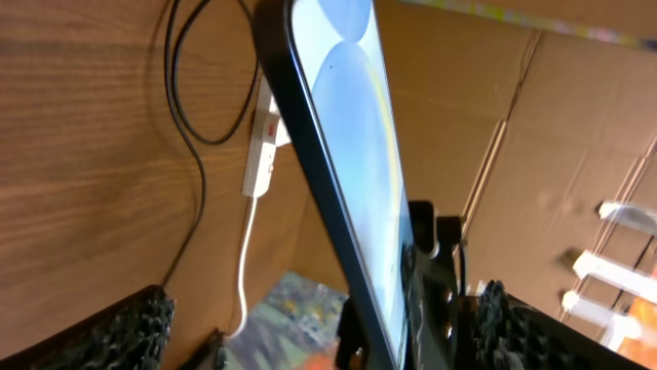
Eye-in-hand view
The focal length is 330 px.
> How far away from the viewer does the surface at <443, 30> sit in centimetres? Roughly is fine.
82
> Give me the range from the camera to the surface at <492, 70>. Answer in centimetres. Roughly is fine.
81
> For the surface at <506, 337> and the surface at <247, 340>, which is farther from the camera?
surface at <247, 340>
> Tell me the distance from the viewpoint to the surface at <561, 88>. Answer in centimetres. Roughly is fine.
78
> What distance separates the surface at <461, 78> from the camera in centimetres? Roughly is fine.
83
> Looking at this photo, what's the depth of the surface at <428, 196> in centimetres? Roughly is fine.
90
> How far would I have to move to get from the surface at <247, 340> to the surface at <461, 78> in a straight line in centimetres? Roughly is fine.
107
